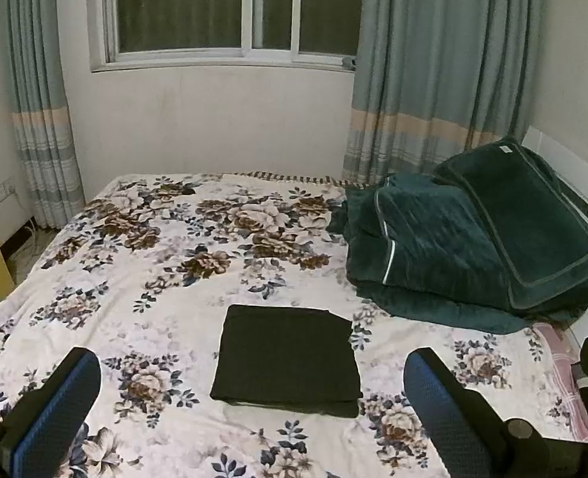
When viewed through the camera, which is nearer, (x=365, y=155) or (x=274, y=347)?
(x=274, y=347)

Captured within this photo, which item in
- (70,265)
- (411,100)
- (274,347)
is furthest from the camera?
(411,100)

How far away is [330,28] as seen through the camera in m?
1.684

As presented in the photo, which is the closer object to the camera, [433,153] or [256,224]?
[256,224]

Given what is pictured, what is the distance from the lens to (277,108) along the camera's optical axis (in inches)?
67.92

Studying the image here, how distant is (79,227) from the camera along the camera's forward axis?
1184 millimetres

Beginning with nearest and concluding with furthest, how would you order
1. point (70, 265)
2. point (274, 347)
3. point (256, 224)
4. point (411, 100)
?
point (274, 347), point (70, 265), point (256, 224), point (411, 100)

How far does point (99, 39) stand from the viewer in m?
1.626

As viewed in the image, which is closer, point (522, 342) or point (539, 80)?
point (522, 342)

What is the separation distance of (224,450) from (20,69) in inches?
83.01

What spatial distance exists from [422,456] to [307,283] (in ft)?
1.893

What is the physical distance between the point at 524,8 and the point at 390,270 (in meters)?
1.554

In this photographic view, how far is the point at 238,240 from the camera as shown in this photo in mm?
1212

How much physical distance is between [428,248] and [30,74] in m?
2.062

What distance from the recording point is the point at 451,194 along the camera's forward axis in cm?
114.1

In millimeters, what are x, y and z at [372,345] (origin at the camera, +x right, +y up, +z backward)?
(201, -265, -889)

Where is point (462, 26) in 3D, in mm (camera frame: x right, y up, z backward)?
(835, 1007, -1432)

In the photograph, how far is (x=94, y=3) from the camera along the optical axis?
149.5cm

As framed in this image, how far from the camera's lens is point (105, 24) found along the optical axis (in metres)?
1.632

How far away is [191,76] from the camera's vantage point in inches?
65.30

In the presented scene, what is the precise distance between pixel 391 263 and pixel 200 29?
1586mm

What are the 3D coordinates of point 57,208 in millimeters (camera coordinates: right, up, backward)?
(-1418, 189, -1901)

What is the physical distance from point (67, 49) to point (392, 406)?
2.201 meters
